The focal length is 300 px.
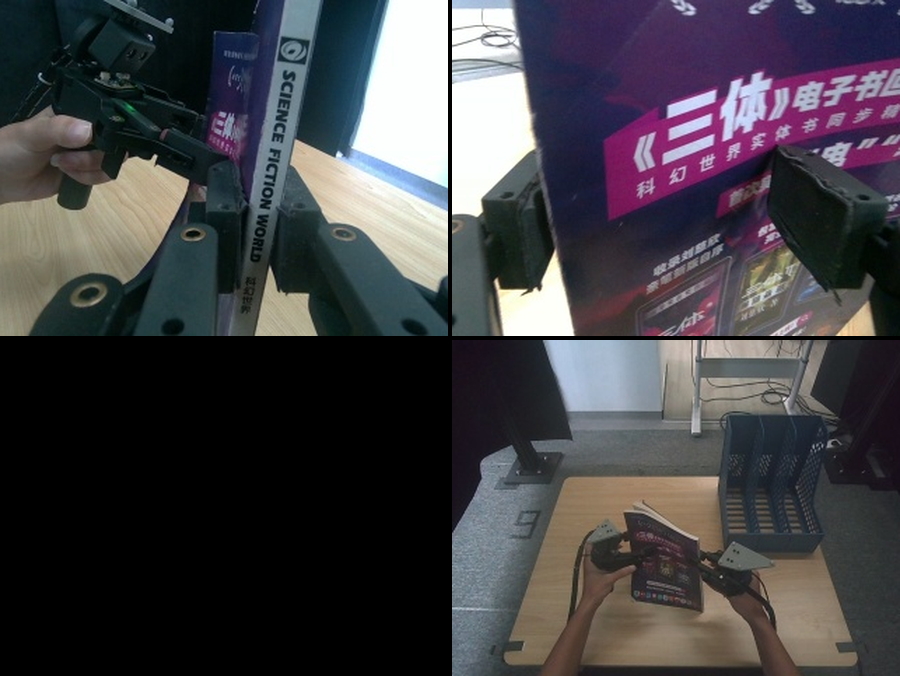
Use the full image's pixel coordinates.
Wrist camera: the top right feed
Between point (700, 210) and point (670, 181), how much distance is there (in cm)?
2.0

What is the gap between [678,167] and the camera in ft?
0.308

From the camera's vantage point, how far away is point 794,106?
10.7 cm

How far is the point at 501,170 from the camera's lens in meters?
0.275

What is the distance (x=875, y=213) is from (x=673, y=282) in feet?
0.250

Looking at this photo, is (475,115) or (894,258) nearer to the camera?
(894,258)

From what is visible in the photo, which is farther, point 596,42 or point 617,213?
point 617,213

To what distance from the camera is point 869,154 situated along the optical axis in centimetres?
13.5

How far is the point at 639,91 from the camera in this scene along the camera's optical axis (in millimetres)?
76

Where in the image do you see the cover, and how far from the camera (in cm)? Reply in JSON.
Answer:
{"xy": [704, 126], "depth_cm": 9.2}

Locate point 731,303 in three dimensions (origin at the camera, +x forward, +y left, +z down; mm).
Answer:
(150, -27, 66)

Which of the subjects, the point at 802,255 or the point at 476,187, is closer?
the point at 802,255

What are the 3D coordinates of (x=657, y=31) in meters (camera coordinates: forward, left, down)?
(0.071, 0.005, -0.032)

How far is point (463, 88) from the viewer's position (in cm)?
35.6

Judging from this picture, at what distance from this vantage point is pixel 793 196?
8.8 cm

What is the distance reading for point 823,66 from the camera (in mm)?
103

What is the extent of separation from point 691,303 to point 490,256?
0.303ft

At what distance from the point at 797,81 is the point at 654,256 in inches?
2.99
